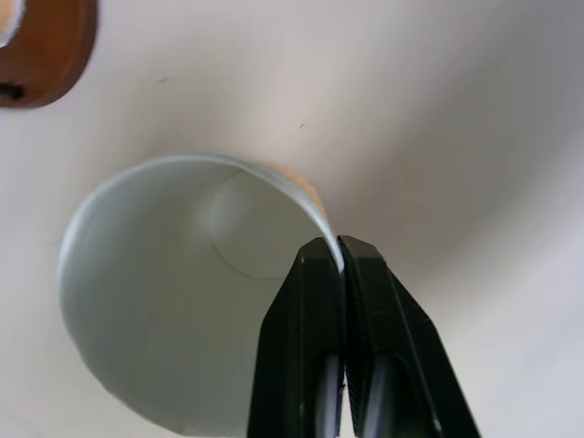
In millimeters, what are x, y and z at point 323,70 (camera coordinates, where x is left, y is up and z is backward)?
(-14, 67, -159)

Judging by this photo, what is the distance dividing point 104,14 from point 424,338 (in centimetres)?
19.2

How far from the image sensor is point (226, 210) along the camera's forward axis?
15.2cm

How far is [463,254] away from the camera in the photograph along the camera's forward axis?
0.497 feet

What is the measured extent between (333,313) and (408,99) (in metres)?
0.118

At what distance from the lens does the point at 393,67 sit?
5.97 inches

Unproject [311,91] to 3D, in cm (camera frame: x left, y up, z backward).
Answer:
(-0.9, 5.8, -16.2)

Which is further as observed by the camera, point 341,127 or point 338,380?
point 341,127

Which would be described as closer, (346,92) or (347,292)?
(347,292)

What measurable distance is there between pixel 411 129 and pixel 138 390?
137 mm

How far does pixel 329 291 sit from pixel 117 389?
0.171ft

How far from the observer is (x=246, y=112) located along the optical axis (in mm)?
169

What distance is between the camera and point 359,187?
16.2 cm

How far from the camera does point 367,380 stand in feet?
0.205

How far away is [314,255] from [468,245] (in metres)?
0.101

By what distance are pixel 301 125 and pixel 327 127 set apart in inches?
0.46

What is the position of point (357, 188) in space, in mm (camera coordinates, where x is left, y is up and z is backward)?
(-29, 14, -162)

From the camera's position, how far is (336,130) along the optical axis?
161 millimetres

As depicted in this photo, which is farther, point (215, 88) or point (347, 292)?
point (215, 88)

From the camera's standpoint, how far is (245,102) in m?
0.169

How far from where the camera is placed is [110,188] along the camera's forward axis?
76 millimetres
